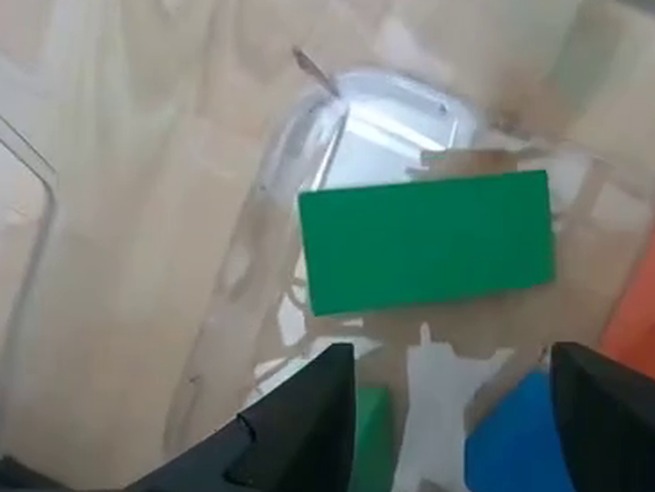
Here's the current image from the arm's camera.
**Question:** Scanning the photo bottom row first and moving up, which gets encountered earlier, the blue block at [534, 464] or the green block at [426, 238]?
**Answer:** the blue block

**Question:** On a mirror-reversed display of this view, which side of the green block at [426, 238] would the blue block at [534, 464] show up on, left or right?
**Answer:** left

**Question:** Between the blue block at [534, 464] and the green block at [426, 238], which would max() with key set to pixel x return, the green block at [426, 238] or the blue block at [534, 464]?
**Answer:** the blue block

